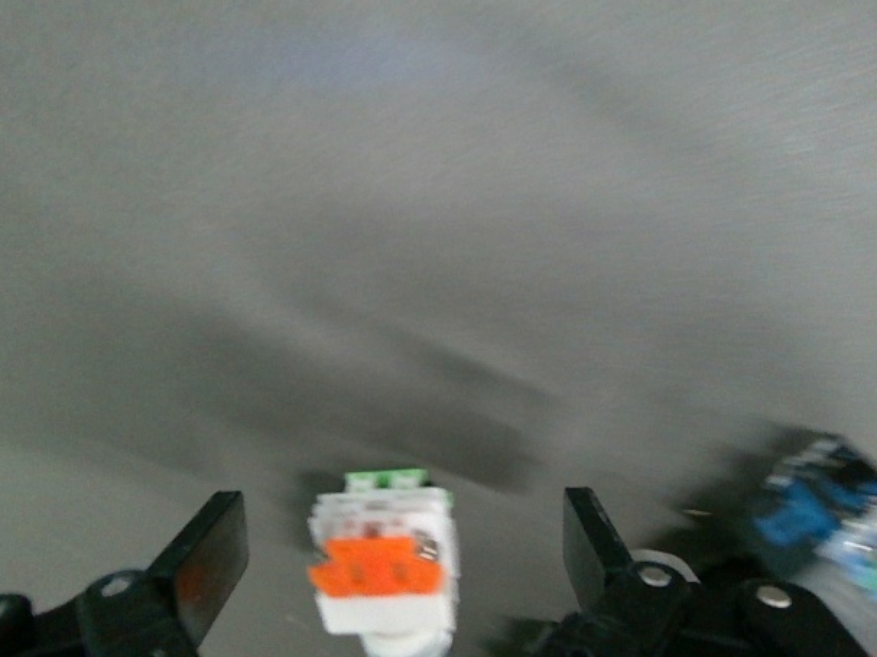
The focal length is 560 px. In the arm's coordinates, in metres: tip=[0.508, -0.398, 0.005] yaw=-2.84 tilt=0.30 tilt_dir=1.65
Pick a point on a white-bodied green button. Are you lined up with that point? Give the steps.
White-bodied green button: pixel (383, 572)
Spot straight below the gripper: (407, 528)
Error right in the image ≈ -0.004 m
Error up in the image ≈ 0.001 m
Image right, in the arm's axes = (cos(yaw), sin(yaw)) = (cos(-2.84), sin(-2.84)) = (-0.955, -0.297)
Image up, in the arm's axes = (-sin(yaw), cos(yaw)) = (0.297, -0.955)
Move = error right × image right + error up × image up = -0.004 × (-0.955, -0.297) + 0.001 × (0.297, -0.955) = (0.004, 0.000) m
Goal = tip + move = (0.508, -0.398) + (0.004, 0.000) = (0.512, -0.398) m
Distance to move = √(0.004² + 0.000²) = 0.004 m
Lined up (within 0.02 m)? 0.004 < 0.02, so yes
